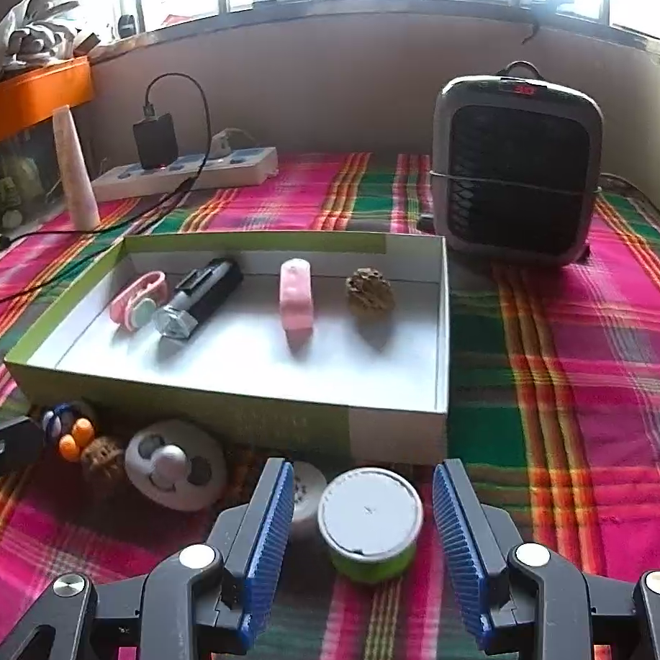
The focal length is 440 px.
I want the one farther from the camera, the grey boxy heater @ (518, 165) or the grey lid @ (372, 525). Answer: the grey boxy heater
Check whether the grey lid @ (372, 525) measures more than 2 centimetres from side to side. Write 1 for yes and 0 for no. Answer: 1
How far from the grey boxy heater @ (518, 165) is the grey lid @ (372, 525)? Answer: 23.7 centimetres
